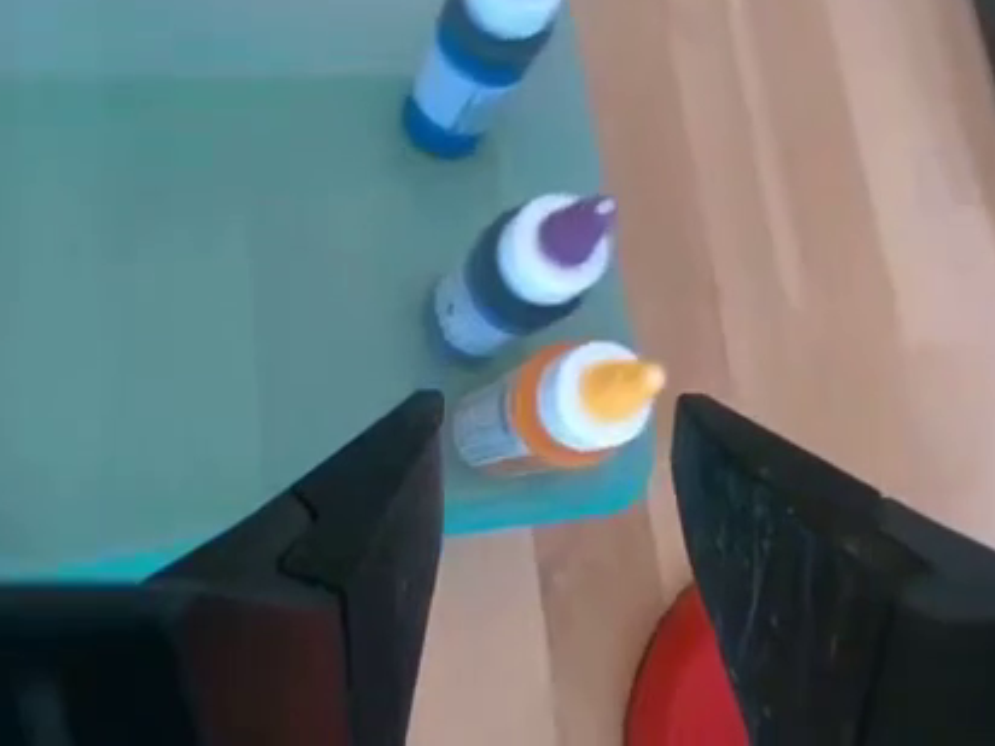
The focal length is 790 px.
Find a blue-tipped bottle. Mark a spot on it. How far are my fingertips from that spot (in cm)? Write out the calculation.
Where the fingertips would meet: at (557, 444), depth ~ 10.9 cm
Blue-tipped bottle: at (501, 8), depth ~ 22.7 cm
Forward = object depth - fingertip depth = 22.7 - 10.9 = 11.8 cm
Right of the fingertips ~ -0.5 cm
Down from the fingertips ~ -10.6 cm
Distance = sqrt(forward**2 + right**2 + down**2) = sqrt(11.8**2 + (-0.5)**2 + (-10.6)**2) = 15.9 cm
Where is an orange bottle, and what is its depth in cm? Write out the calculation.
Location: (561, 411)
Edges: (527, 361), (590, 464)
Span in the image = sqrt((590 - 527)**2 + (464 - 361)**2) = 121 px
Actual span ~ 3.3 cm
Distance from the camera = focal length * actual span / span in the image = 790 * 3.3 / 121 = 21.5 cm
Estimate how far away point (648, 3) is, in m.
0.358
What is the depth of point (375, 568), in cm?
6.6
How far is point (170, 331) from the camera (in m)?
0.267
